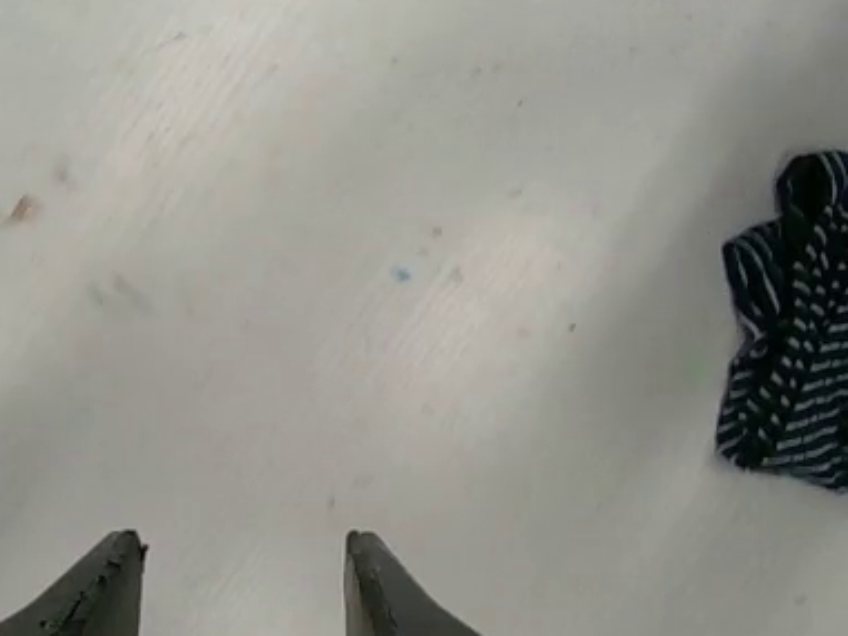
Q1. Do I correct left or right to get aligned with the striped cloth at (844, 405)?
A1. right

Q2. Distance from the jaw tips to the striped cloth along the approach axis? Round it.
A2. 0.12m

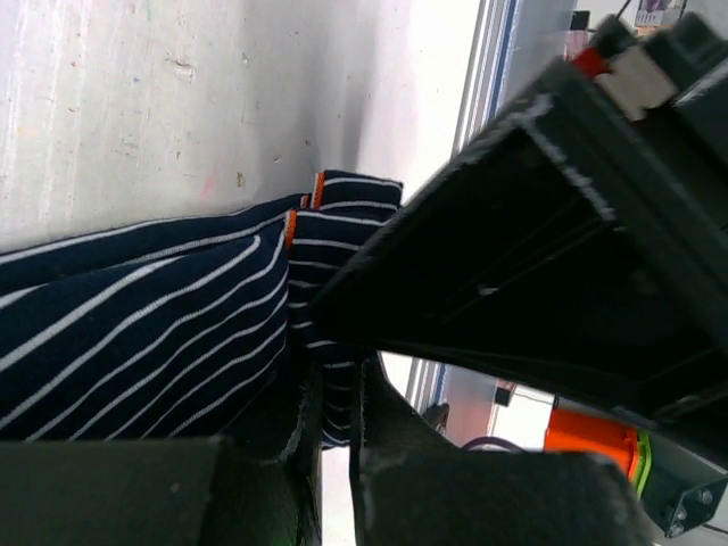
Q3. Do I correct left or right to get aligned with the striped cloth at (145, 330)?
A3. left

